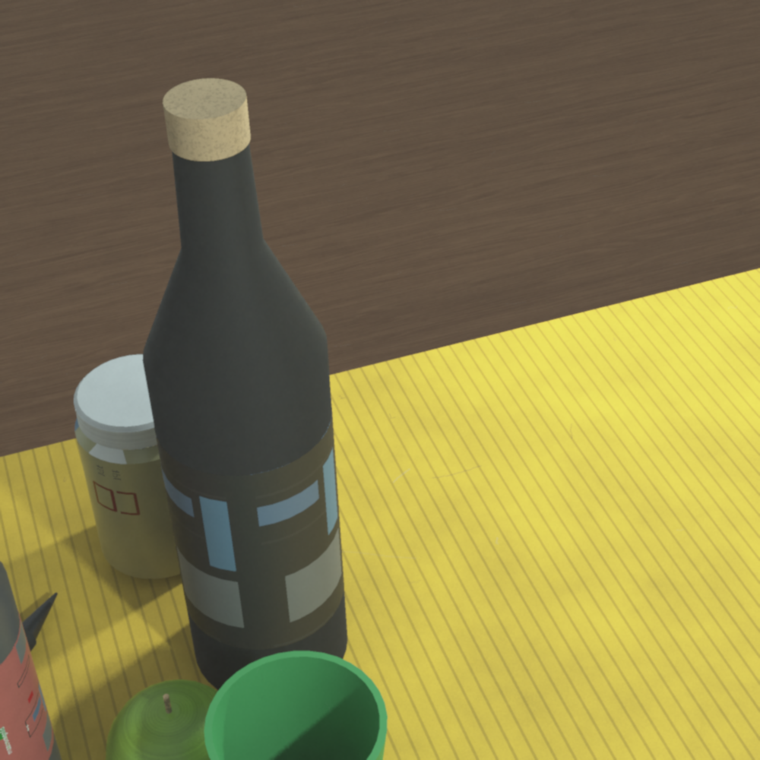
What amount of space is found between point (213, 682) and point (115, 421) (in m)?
0.13

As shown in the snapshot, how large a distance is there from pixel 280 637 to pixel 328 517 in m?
0.06

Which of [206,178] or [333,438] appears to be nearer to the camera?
[206,178]

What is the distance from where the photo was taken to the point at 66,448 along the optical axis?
81.4 centimetres

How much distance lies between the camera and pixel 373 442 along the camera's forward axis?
2.658 ft

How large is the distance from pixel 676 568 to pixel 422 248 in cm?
139.1

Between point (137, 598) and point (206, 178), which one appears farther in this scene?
point (137, 598)

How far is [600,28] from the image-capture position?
2614 mm

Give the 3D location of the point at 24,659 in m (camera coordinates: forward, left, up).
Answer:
(0.568, 0.143, -0.112)

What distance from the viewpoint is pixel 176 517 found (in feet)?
2.02

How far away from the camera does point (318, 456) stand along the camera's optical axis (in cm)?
59.4

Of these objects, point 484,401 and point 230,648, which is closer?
point 230,648

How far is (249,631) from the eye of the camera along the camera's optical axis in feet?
2.10

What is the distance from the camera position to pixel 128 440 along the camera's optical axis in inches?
26.31

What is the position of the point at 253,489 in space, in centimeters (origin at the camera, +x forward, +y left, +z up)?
(58.1, 5.2, -4.5)

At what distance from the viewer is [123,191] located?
2.23 meters

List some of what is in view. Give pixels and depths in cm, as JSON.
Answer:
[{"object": "bottle", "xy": [242, 410], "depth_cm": 55.3}]

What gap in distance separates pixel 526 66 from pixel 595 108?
7.37 inches
